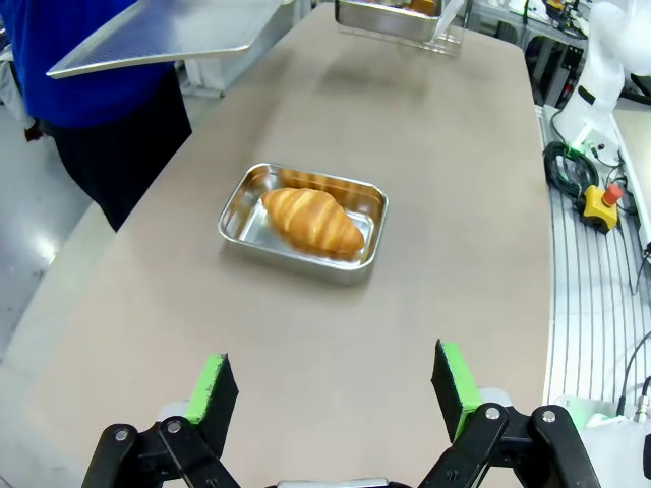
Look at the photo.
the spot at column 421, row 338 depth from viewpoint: 15.8 inches
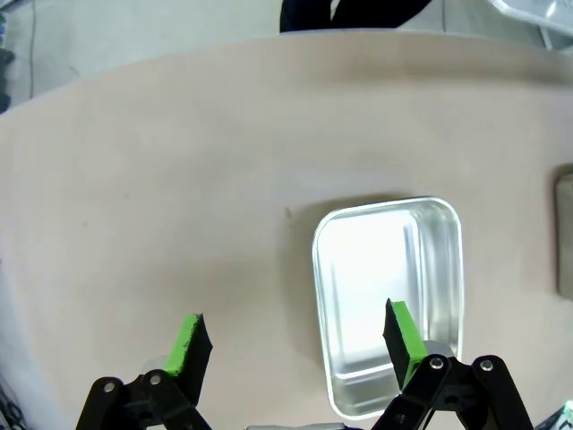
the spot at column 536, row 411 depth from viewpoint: 13.6 inches
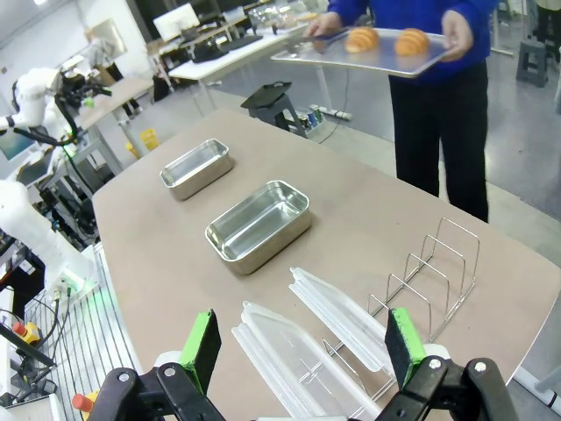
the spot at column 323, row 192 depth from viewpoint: 25.4 inches
